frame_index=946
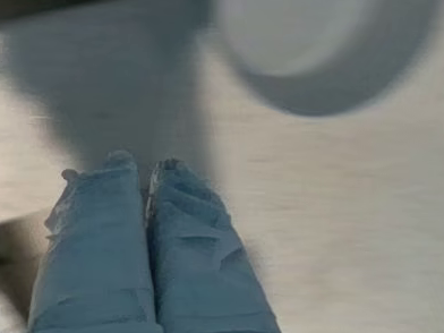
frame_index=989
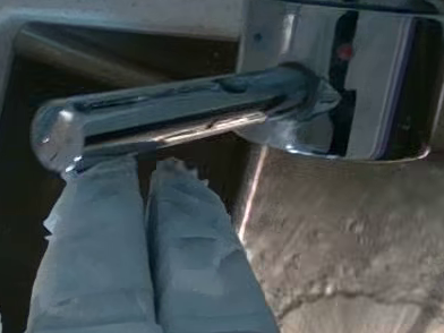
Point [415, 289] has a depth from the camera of 47.6 cm.
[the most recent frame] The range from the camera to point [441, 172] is 48.1 cm.
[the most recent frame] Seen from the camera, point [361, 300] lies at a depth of 49.6 cm.
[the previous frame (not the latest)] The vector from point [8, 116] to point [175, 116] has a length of 9.0 cm.
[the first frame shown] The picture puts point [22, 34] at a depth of 35.7 cm.
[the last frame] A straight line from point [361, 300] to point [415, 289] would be 3.6 cm long.
